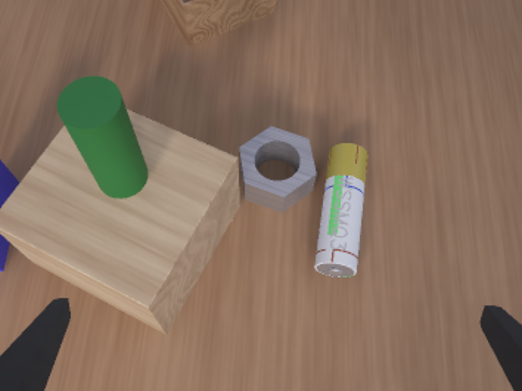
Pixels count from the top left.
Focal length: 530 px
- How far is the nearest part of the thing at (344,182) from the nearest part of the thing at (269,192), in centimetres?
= 0.6
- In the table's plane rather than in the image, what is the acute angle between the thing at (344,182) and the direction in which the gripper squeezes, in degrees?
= 80
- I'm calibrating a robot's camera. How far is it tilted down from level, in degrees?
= 64
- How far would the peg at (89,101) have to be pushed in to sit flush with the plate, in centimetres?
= 5.7
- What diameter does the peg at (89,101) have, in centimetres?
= 2.4
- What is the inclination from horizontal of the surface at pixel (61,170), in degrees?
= 0
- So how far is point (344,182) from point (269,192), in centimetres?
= 4.0
